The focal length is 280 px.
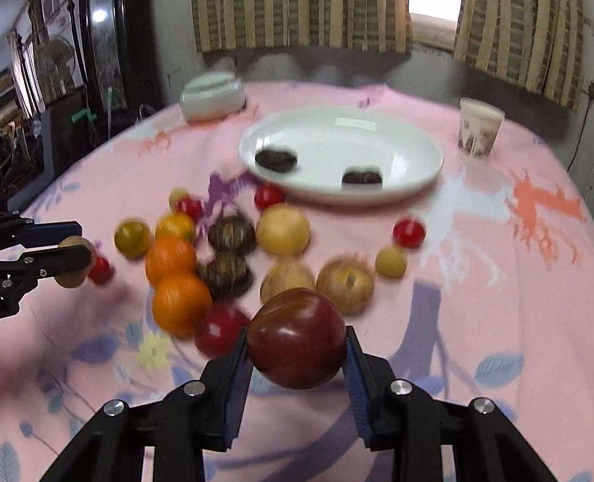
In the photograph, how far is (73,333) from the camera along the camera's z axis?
188 millimetres

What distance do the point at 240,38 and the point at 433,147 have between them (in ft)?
3.38

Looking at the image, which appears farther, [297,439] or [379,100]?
[379,100]

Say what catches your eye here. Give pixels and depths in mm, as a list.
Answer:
- white plate (413,147): 354 mm
- dark red apple (297,338): 91 mm

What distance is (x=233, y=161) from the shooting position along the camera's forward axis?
1.231ft

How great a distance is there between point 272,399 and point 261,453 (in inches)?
1.43

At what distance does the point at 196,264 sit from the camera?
0.21 meters

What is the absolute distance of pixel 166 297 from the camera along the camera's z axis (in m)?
0.17

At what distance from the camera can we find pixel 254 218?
280 millimetres

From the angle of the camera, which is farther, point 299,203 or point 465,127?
point 465,127

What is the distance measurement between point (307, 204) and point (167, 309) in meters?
0.17

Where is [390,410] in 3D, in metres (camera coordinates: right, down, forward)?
(0.026, 0.046, 0.064)

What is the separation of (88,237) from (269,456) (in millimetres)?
318

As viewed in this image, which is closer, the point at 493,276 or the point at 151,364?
the point at 151,364

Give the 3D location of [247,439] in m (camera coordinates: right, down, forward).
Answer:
(-0.030, 0.117, 0.136)

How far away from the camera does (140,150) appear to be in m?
0.44

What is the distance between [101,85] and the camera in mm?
1221

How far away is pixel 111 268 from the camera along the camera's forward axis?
0.25 meters
